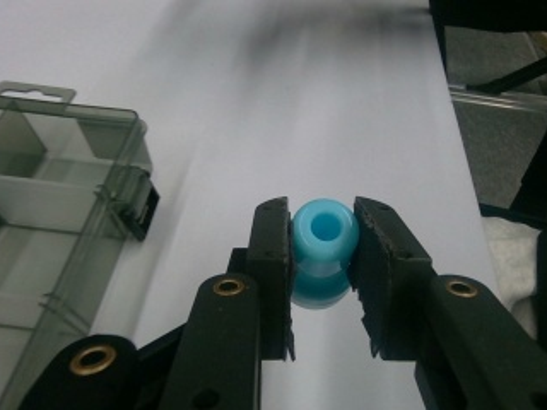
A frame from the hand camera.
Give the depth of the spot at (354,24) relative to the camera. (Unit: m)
Maybe 0.323m.

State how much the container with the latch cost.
The photo can't show its price.

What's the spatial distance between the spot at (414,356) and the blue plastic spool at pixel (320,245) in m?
The distance is about 0.030m.

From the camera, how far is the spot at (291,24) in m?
It's roughly 0.317m from the lens.

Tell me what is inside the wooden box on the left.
The box is clear plastic, not wooden.

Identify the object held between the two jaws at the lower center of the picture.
It is a shiny, rounded light blue piece with a hole in its top.

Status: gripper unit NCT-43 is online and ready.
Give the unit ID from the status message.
NCT-43

